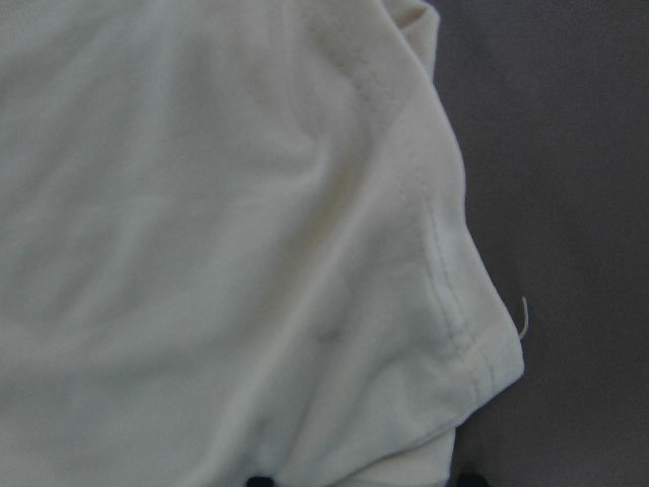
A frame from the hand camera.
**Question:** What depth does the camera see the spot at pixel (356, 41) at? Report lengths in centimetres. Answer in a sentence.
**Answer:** Measured from the camera, the spot at pixel (356, 41) is 13.2 centimetres away.

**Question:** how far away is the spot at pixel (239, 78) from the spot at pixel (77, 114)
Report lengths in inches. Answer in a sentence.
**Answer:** The estimated distance from the spot at pixel (239, 78) to the spot at pixel (77, 114) is 1.9 inches.

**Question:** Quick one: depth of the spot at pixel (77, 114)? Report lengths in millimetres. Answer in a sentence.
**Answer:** The z-distance from the camera to the spot at pixel (77, 114) is 135 millimetres.

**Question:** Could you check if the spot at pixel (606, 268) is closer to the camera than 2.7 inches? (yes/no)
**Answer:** No

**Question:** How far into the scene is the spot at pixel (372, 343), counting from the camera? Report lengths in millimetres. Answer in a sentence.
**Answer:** The z-distance from the camera to the spot at pixel (372, 343) is 130 millimetres.

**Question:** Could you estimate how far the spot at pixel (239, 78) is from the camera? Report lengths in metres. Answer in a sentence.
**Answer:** From the lens, the spot at pixel (239, 78) is about 0.134 metres away.

